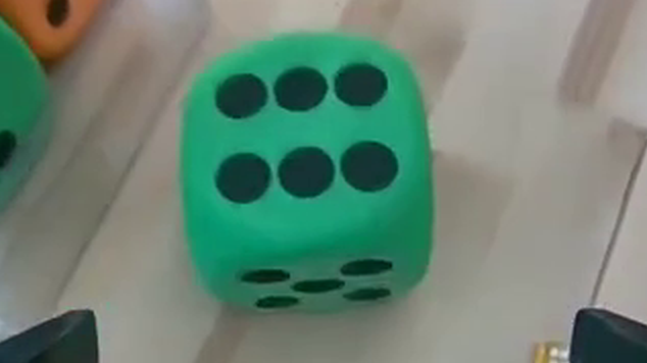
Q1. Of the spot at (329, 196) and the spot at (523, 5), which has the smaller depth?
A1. The spot at (329, 196), I think.

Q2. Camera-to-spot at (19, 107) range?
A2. Maybe 10.5 inches.

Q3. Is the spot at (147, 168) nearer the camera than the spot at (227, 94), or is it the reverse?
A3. The spot at (227, 94), by the look of it.

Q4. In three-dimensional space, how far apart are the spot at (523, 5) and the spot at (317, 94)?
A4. My estimate is 6.1 inches.

